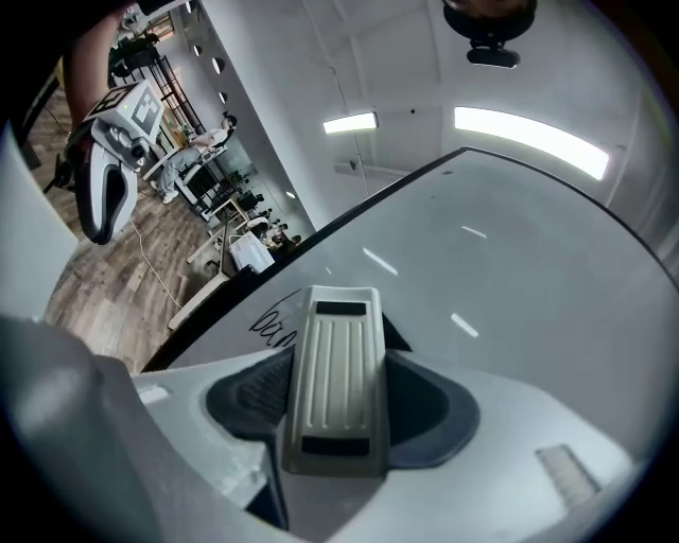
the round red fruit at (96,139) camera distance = Not found.
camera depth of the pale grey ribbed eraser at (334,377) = 0.08 metres.
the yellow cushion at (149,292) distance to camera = No yellow cushion visible.
